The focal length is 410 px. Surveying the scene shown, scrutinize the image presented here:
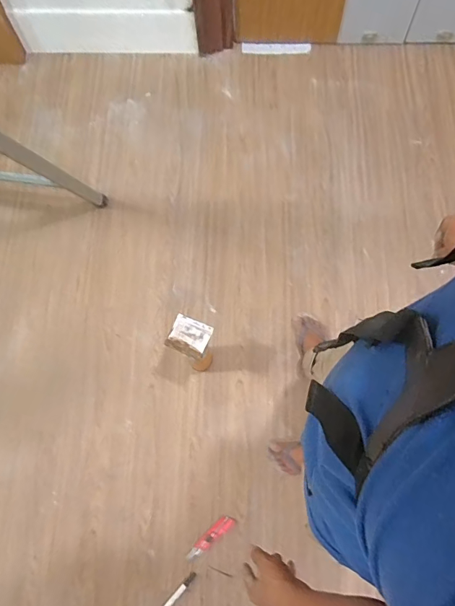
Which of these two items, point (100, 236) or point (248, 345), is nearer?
point (248, 345)

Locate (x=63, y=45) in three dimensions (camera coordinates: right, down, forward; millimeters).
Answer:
(-662, -1037, 1782)

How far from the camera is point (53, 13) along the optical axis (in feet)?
5.50

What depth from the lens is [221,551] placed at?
1149 mm

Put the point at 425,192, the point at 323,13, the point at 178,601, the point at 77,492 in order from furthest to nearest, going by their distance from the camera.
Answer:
the point at 323,13 → the point at 425,192 → the point at 77,492 → the point at 178,601

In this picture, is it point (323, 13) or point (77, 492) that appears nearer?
point (77, 492)

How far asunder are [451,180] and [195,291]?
1.04 metres

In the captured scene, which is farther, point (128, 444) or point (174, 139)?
point (174, 139)

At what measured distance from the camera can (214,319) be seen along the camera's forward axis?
4.567 feet

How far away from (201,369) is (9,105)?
1.35 m

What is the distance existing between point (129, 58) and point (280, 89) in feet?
2.15

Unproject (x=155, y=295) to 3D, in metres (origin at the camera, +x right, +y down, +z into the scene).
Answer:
(-0.245, -0.020, 1.425)

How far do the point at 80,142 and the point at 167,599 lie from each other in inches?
65.24

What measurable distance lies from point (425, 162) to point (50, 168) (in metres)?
1.30

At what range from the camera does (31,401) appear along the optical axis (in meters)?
1.34

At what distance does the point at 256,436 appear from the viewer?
127.8cm

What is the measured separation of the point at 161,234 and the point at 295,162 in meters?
0.56

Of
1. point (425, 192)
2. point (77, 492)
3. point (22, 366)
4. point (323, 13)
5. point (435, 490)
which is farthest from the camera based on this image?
point (323, 13)

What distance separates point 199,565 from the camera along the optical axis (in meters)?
1.13

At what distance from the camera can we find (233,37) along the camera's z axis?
1.75 meters

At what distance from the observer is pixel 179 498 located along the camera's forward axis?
3.970ft

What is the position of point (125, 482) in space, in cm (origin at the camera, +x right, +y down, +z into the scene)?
(-31.4, 55.7, 123.6)

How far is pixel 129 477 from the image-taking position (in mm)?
1242
